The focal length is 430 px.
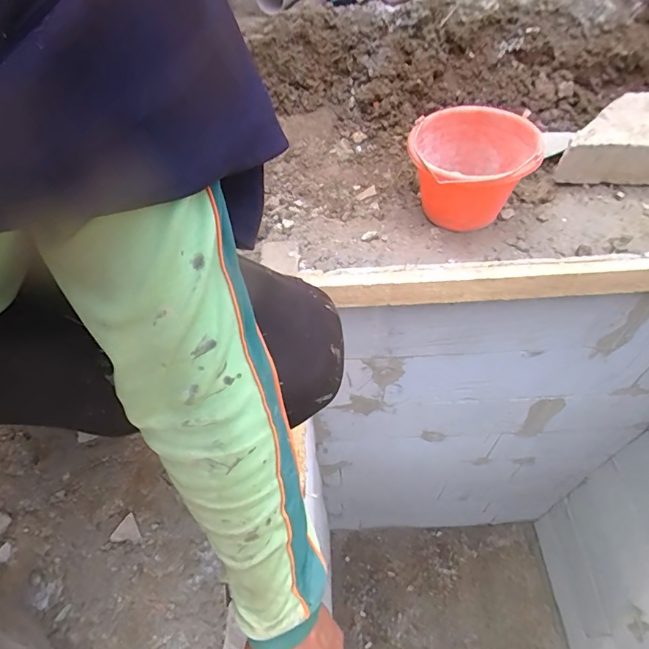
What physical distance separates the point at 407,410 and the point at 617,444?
2.263 feet

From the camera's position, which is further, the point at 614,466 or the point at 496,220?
the point at 614,466

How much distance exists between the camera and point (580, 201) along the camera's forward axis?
37.12 inches

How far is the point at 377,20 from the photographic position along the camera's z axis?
0.944m

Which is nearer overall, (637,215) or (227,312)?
(227,312)

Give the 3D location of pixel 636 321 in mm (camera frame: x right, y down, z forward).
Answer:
(631, -5, 859)

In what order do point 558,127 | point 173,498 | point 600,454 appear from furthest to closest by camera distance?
point 600,454 > point 558,127 > point 173,498

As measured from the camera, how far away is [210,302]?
0.808 ft

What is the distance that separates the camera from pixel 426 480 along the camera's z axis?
1.422m

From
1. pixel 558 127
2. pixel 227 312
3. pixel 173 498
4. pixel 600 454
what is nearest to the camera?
pixel 227 312

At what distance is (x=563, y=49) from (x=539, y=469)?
120.9 cm

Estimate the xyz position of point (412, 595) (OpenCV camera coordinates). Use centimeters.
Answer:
(35.8, 110.5, 173.6)

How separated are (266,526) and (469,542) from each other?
186.5cm

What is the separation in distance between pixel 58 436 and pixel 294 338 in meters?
0.477

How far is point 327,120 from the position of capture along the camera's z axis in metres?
1.041

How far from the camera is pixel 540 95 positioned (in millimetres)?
1072

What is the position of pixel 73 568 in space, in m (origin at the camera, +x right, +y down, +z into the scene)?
(-0.299, 0.290, 0.506)

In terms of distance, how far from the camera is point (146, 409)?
26.2 cm

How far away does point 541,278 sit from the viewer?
0.667 m

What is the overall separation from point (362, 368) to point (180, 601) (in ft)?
1.756

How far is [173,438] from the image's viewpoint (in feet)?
0.914

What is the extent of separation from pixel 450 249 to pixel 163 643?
74.5 cm

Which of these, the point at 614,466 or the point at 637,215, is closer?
the point at 637,215
